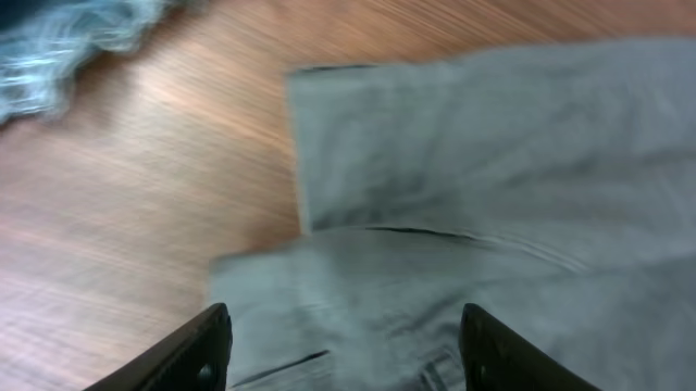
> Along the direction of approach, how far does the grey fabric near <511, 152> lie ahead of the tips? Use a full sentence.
Measured along the approach axis, the fingertips are short of the grey fabric near <511, 152> by 5.5 in.
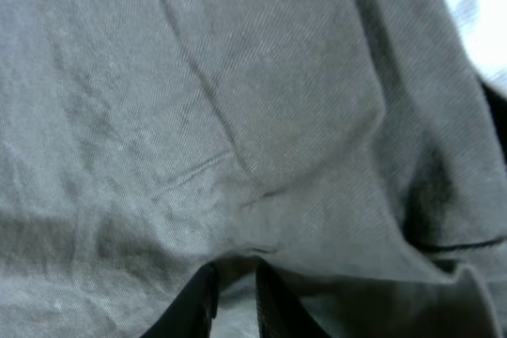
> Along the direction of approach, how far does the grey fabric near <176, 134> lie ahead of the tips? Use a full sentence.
Measured along the approach axis, the fingertips are short of the grey fabric near <176, 134> by 0.7 in.
